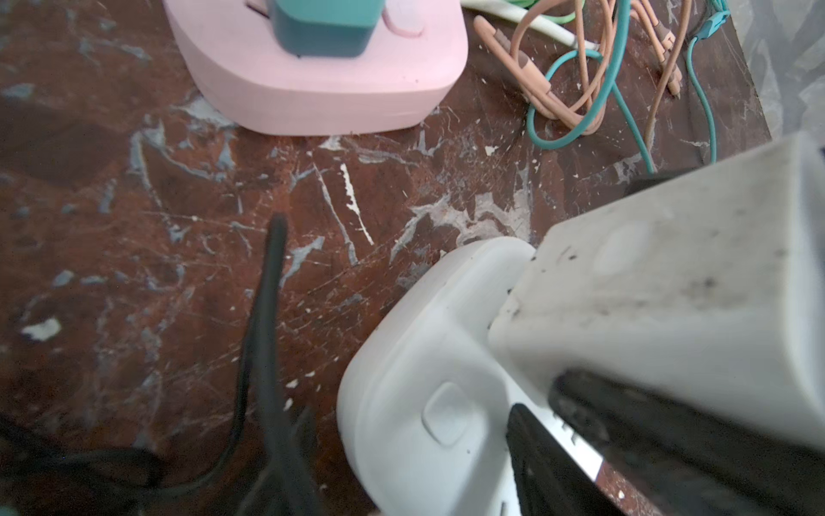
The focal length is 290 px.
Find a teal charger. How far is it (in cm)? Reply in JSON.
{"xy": [319, 27], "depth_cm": 7.2}
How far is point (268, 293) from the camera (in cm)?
9.8
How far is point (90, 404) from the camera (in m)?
0.077
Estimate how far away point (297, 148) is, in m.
0.109
